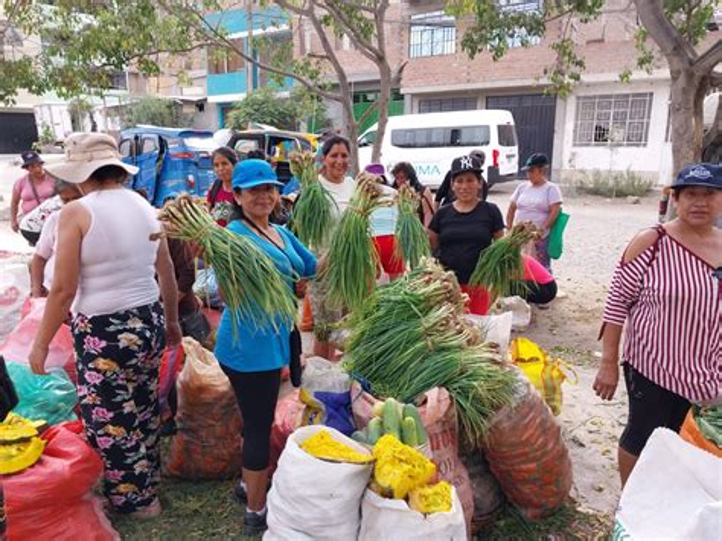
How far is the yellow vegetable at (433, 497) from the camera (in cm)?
178.2
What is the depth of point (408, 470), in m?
1.839
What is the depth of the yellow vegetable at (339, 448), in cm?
193.1
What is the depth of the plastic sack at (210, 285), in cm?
378.1
